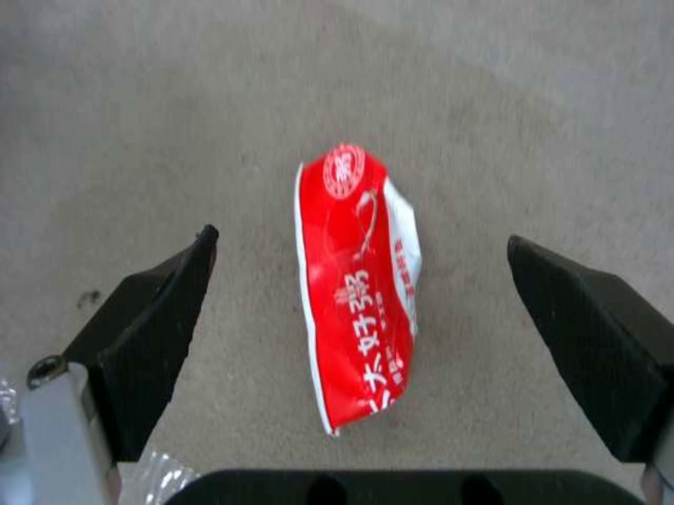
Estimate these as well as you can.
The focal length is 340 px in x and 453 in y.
Give me the range from the camera to pixel 577,362. Give it in inches.
About 3.6 inches from the camera.

Which object has the greater depth, pixel 602,355 or pixel 165,458?
Pixel 165,458 lies farther out.

How far back from the lens is pixel 111,165 (inches)?
It's about 12.9 inches away.

